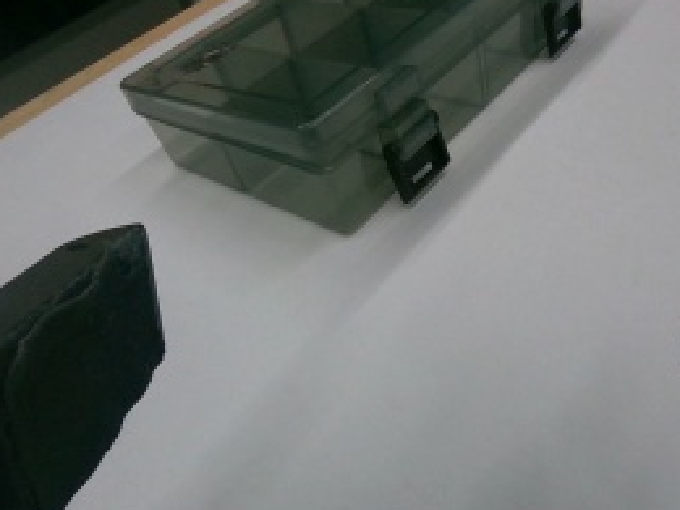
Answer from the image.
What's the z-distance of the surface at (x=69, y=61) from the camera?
163.5 cm

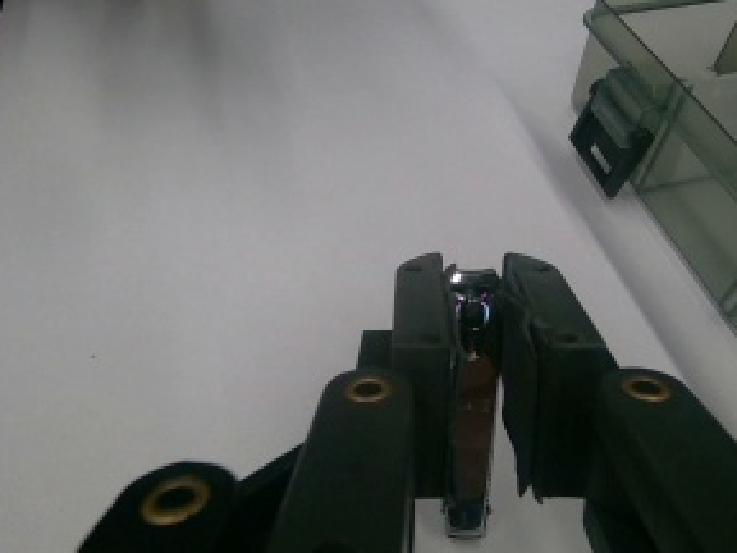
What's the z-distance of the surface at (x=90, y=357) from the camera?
15.0 cm

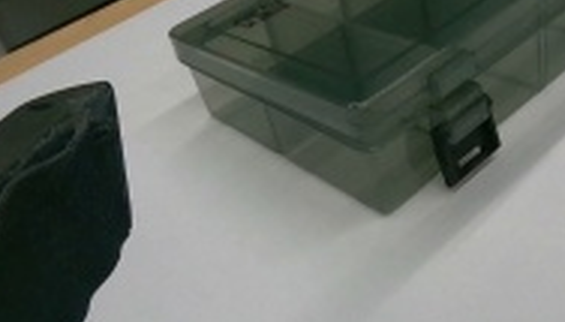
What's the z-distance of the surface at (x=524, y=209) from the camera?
21.8 cm

